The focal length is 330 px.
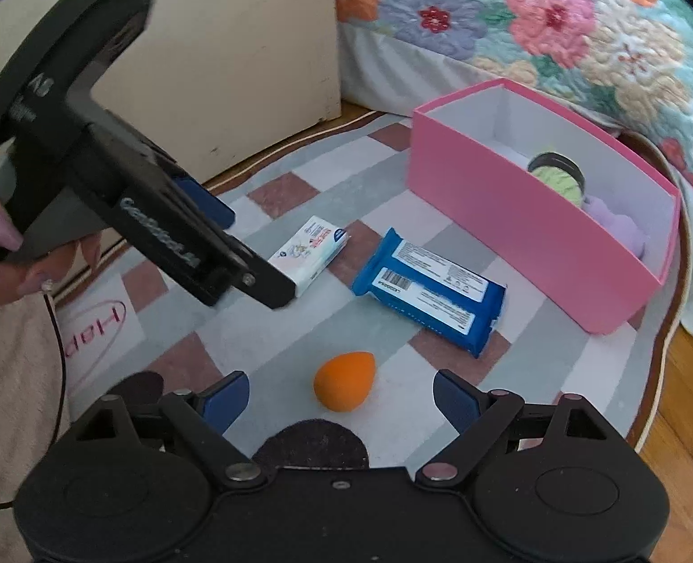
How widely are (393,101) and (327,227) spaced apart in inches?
12.19

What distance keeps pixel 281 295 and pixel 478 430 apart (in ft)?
0.413

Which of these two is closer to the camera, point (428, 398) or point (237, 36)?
point (428, 398)

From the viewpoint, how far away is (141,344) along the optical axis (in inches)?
10.88

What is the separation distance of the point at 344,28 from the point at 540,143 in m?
0.358

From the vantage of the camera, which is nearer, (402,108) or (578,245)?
(578,245)

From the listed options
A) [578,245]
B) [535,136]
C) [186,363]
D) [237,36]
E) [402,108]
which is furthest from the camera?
[402,108]

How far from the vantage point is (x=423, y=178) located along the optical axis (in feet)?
1.160

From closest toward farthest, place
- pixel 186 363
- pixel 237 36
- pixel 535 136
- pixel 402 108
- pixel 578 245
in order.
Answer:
pixel 578 245, pixel 186 363, pixel 237 36, pixel 535 136, pixel 402 108

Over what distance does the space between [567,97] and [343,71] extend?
366 millimetres

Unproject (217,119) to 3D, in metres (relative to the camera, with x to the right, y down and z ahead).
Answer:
(-0.163, -0.209, 0.367)

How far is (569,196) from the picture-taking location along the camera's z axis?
0.935 ft

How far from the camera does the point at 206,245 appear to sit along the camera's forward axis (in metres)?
0.119

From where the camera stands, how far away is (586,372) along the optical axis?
0.816ft

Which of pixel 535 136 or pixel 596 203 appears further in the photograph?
pixel 535 136

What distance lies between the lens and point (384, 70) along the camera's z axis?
1.503 ft

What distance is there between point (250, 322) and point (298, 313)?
0.045m

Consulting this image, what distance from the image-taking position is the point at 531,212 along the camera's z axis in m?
0.258

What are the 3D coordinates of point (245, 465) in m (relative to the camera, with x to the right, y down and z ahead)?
(-0.020, 0.036, 0.056)

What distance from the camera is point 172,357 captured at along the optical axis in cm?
26.9

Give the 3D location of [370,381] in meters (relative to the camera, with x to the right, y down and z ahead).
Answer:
(0.017, 0.073, 0.235)

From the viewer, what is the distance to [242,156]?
433 mm

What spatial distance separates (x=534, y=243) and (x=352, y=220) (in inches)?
7.48
